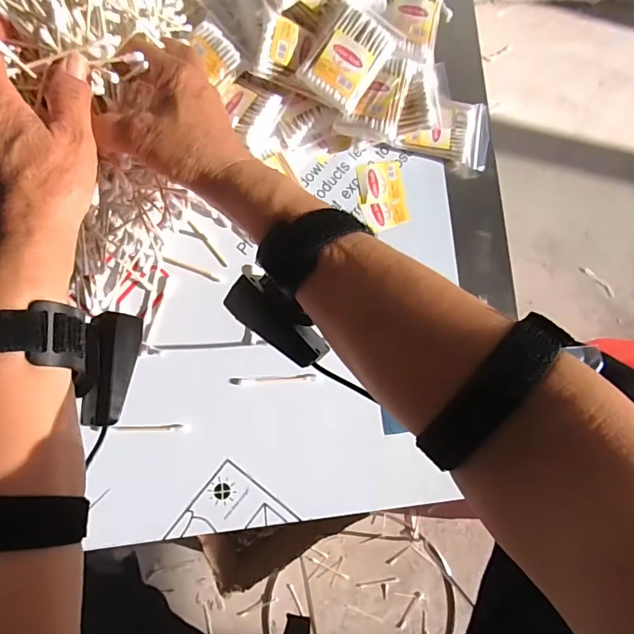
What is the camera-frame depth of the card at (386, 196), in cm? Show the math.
Edges: (374, 162), (387, 230)
True size across the view: about 6.6 cm
Apparent size = sqrt((387 - 374)^2 + (230 - 162)^2) = 69 px
Focal length: about 440 px
Distance from the camera = focal length * true size / apparent size = 440 * 6.6 / 69 = 42.1 cm
